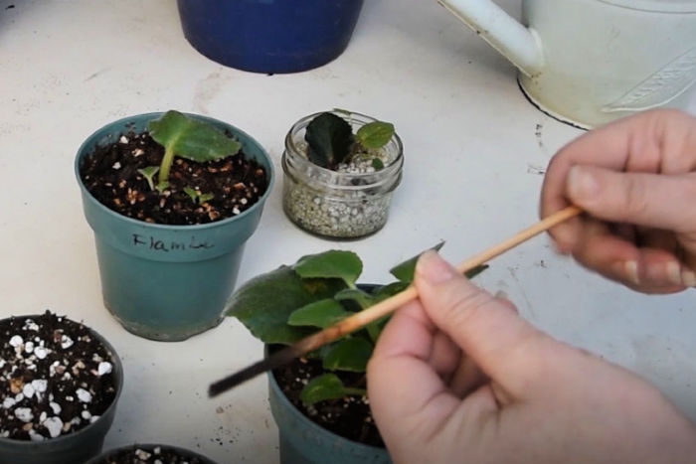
<question>Does the camera see the blue pot rim near (173, 227) from a shorter distance than the glass jar? Return a boolean.</question>
<answer>True</answer>
<question>Distance from camera: which is greater, the african violet seedling near (319, 309) or the potted plant near (170, 217)?</question>
<answer>potted plant</answer>
<question>If I'm looking through this camera, how far away is the blue plastic pot near (168, 254) in mm? No need to be exact. Just the number.</question>
<answer>781</answer>
<question>Find the distance between the blue plastic pot near (168, 254) and the african violet seedling near (319, 309). Measure in mm. No need to be exact. Just the number.</question>
<answer>131</answer>
